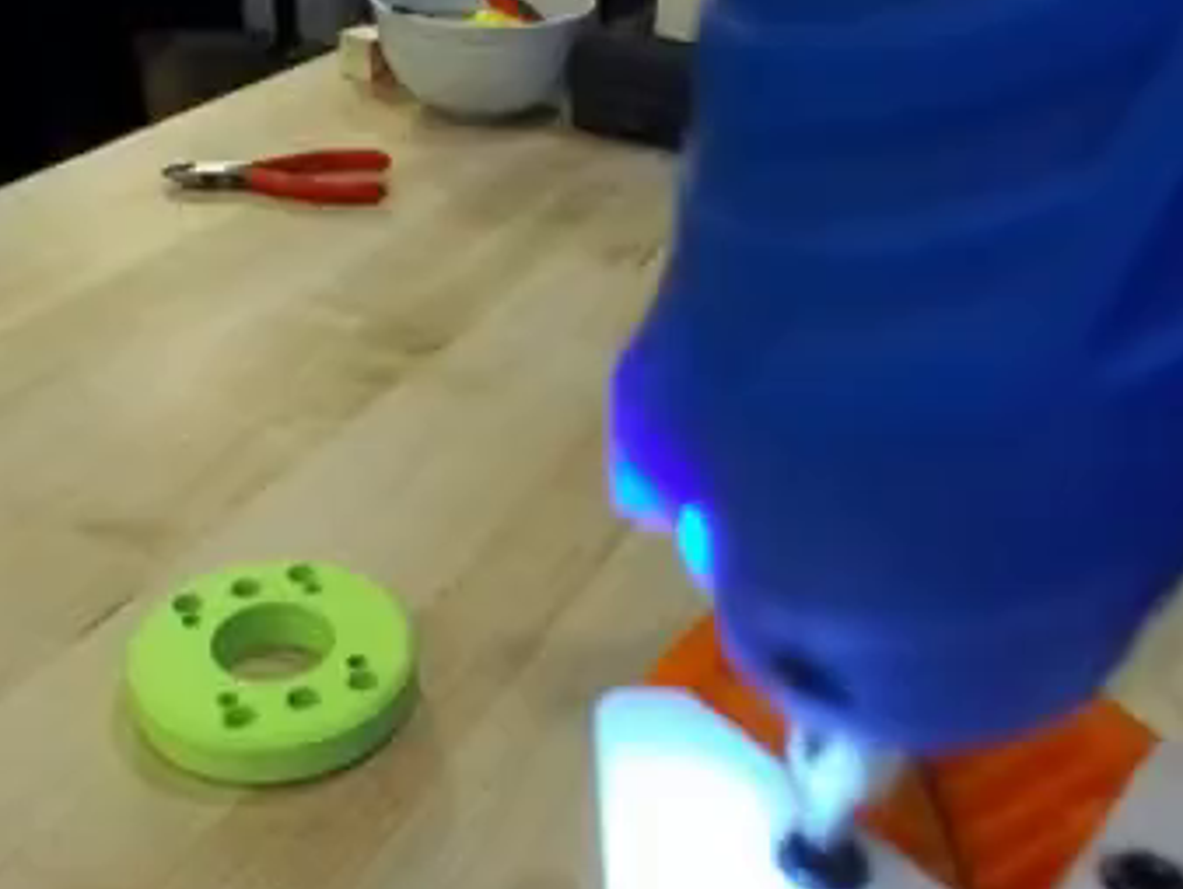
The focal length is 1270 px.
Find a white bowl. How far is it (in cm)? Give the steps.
Pixel: (481, 36)
Opposite edges: (379, 42), (572, 42)
Span in pixels = 572 - 379 = 193 px
Physical span ≈ 12.7 cm
Depth = focal length × physical span / span in pixels = 1270 × 12.7 / 193 = 83.6 cm
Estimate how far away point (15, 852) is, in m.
0.353
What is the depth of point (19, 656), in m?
0.418
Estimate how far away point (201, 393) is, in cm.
56.0
